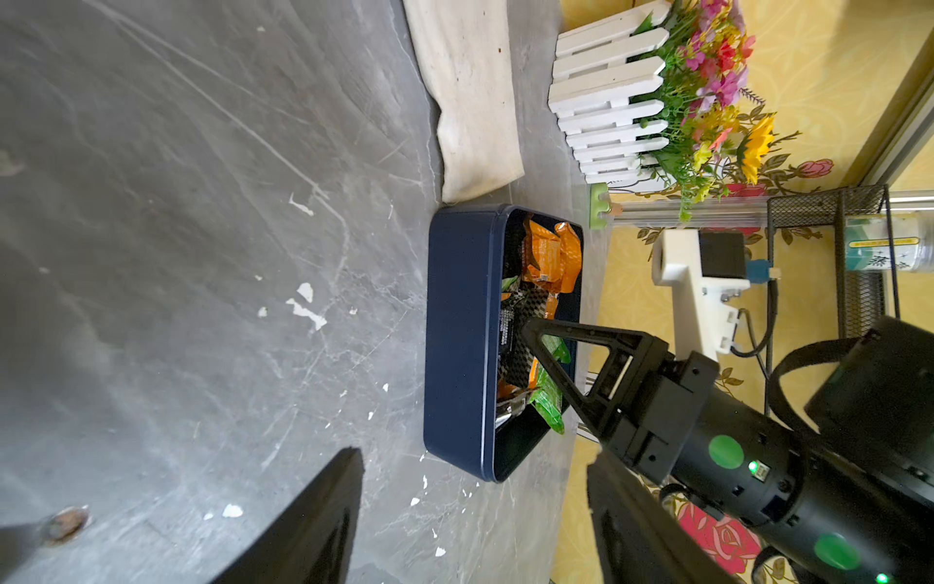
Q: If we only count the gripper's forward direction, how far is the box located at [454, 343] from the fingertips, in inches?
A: The box located at [454, 343] lies ahead of the gripper tips, along the gripper axis, by 4.8in.
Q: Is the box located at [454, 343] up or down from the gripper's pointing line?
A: In the gripper's frame, pointing straight at the box located at [454, 343] requires the gripper to move down.
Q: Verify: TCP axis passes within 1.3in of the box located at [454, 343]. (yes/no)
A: no
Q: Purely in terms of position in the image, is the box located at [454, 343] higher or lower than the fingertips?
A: The box located at [454, 343] is higher in the image.
